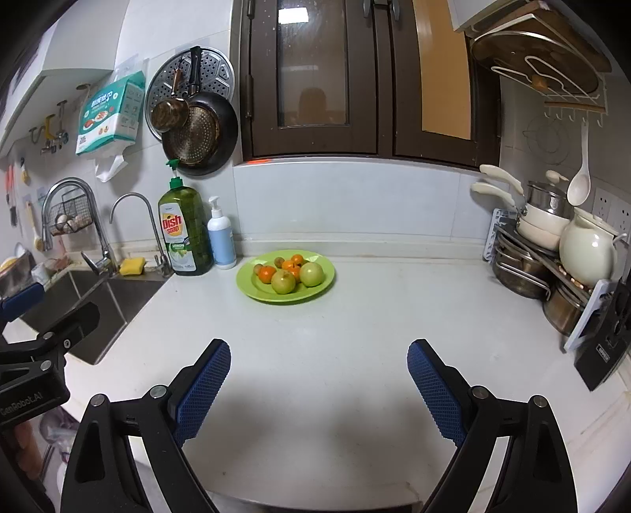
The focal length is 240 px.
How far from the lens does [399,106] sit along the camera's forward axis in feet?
1.67

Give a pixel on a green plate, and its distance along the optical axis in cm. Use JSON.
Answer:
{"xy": [252, 292], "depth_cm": 48.2}

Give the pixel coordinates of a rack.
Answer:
(552, 253)

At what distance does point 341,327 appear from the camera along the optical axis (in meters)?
0.41

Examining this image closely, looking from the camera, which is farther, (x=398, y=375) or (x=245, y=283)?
(x=245, y=283)

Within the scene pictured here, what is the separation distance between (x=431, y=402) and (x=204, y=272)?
612mm

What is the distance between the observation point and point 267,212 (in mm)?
616

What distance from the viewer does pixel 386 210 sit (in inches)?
23.50

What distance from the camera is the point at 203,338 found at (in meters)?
0.39

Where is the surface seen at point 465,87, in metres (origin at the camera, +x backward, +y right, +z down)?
(-0.456, 0.427, -0.532)

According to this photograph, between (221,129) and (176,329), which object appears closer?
(176,329)

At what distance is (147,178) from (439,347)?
0.85 m

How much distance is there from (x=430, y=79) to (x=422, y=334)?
653mm

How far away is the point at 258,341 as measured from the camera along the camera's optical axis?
0.39 meters

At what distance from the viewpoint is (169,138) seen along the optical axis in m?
0.47

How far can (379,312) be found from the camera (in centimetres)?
44.6

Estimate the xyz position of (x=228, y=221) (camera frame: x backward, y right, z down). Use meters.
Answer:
(-0.559, -0.221, -0.121)

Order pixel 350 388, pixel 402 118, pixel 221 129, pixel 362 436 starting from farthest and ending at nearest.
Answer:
pixel 402 118 → pixel 221 129 → pixel 350 388 → pixel 362 436

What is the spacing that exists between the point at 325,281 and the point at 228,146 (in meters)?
0.40
